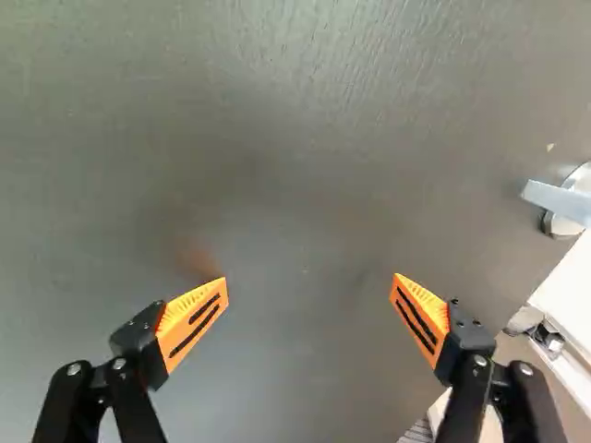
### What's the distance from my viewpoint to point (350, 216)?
15.7 cm

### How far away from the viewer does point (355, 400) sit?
26.9 cm

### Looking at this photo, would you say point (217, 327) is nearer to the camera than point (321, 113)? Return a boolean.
false

